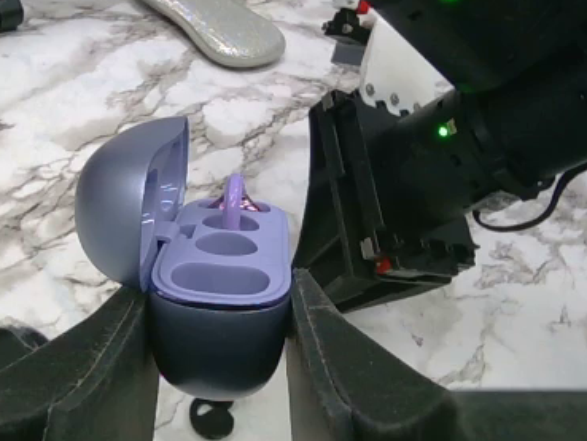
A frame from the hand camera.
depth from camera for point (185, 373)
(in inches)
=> Approx. 5 in
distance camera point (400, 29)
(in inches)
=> Approx. 9 in
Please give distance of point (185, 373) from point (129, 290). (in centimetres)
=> Approx. 2 cm
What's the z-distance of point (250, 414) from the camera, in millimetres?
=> Approx. 323 mm
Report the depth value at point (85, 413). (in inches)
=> Approx. 3 in
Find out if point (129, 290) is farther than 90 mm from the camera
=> Yes
